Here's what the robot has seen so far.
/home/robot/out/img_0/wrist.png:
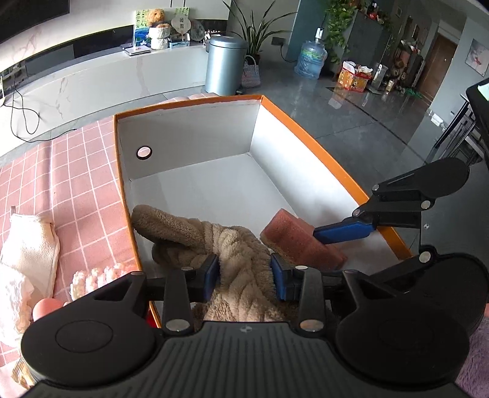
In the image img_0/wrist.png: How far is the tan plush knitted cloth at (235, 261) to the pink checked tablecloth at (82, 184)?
308mm
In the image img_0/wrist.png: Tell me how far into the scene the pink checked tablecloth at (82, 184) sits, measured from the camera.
296mm
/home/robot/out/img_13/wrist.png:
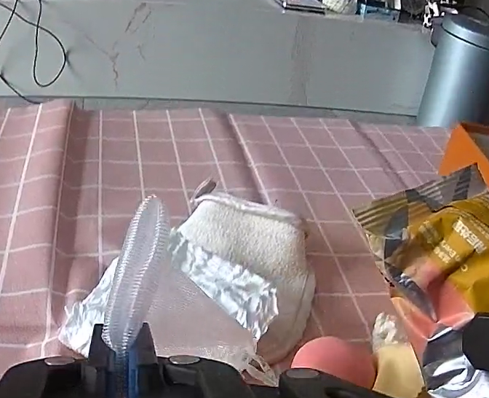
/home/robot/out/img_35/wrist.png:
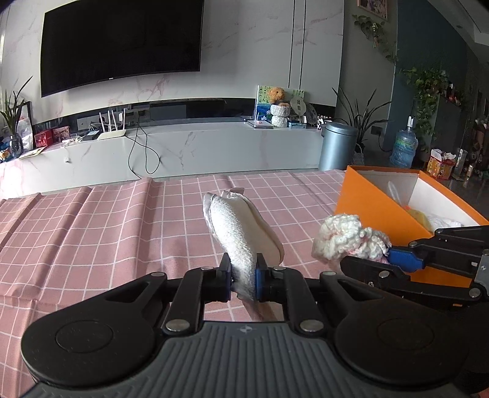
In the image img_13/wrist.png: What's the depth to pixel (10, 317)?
341mm
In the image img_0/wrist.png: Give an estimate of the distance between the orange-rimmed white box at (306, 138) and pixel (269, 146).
83mm
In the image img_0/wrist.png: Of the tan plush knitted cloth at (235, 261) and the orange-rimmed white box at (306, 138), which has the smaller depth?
the tan plush knitted cloth
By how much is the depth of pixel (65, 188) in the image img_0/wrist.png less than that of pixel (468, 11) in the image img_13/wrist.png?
1657mm
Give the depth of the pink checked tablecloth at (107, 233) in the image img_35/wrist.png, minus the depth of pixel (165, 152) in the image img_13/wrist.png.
-219mm
